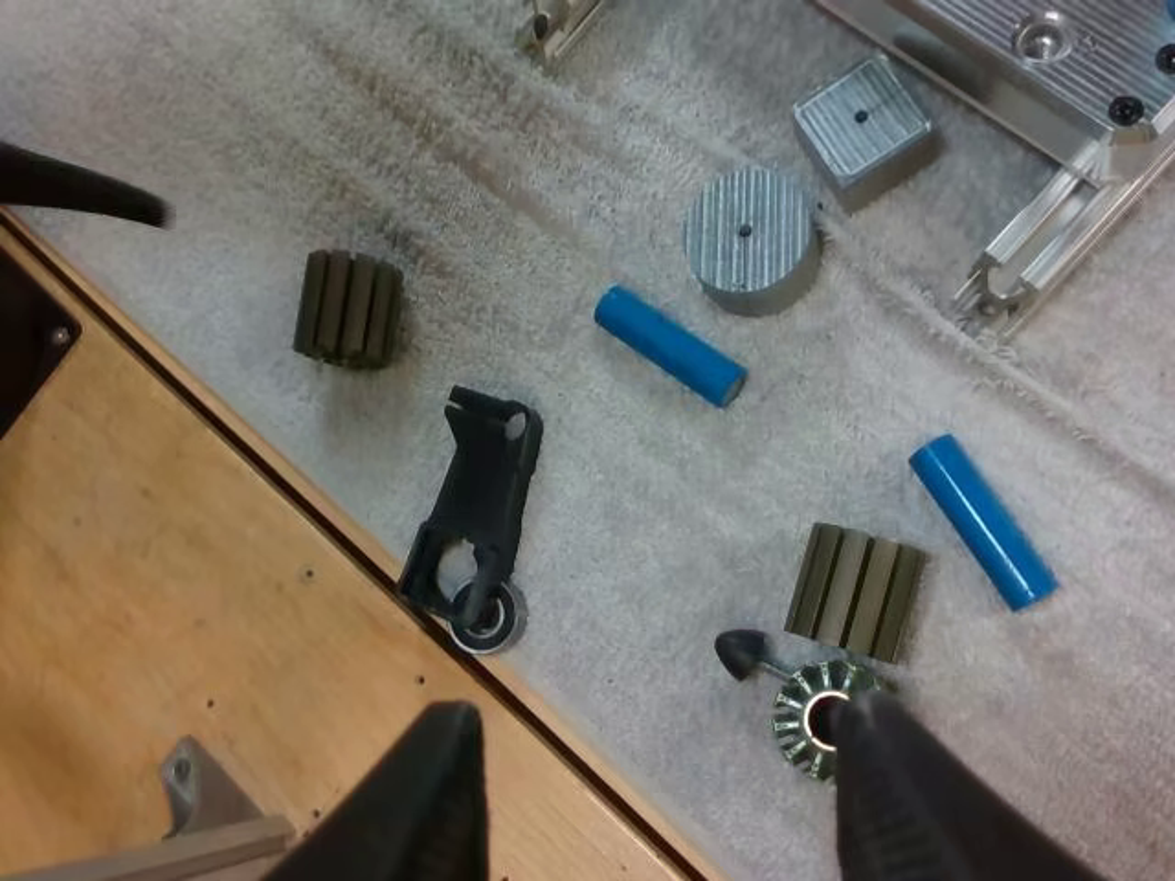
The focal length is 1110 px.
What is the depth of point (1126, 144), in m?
0.361
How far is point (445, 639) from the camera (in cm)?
45.7
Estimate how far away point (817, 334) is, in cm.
43.6
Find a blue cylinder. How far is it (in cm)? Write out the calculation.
Pixel: (1021, 577)
Edge pixels: (929, 445), (1038, 600)
Size in pixels = sqrt((1038 - 929)^2 + (600 - 445)^2) = 189 px
Actual size ≈ 6.4 cm
Distance from the camera = focal length * actual size / size in pixels = 1110 * 6.4 / 189 = 37.6 cm
